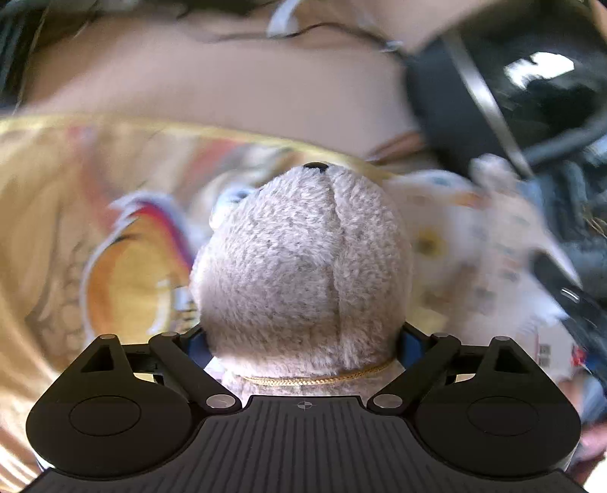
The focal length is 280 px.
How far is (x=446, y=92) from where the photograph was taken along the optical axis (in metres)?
0.212

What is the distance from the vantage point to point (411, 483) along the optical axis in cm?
3.5

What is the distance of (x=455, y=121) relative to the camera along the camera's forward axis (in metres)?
0.220

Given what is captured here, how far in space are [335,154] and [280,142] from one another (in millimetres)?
61

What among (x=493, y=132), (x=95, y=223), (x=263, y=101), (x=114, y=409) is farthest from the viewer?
(x=263, y=101)

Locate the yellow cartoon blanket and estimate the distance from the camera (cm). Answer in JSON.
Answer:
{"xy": [76, 228], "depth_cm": 15.4}

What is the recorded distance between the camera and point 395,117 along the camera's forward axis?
347 mm

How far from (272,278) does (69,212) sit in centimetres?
16.8

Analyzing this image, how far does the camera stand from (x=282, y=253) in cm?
10.7

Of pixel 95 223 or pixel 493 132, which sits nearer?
pixel 95 223

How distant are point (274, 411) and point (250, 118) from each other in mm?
242

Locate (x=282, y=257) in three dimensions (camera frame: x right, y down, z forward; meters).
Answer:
(-0.008, 0.002, 0.107)

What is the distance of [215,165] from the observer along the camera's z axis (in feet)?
0.694

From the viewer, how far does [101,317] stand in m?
0.156

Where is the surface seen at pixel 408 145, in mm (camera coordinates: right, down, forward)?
(116, -117, 283)

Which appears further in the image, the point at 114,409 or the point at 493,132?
the point at 493,132

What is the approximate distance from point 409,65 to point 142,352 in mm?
346

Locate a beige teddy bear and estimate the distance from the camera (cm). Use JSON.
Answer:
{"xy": [304, 266], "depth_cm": 10.5}

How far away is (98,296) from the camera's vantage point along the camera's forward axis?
15.7 centimetres
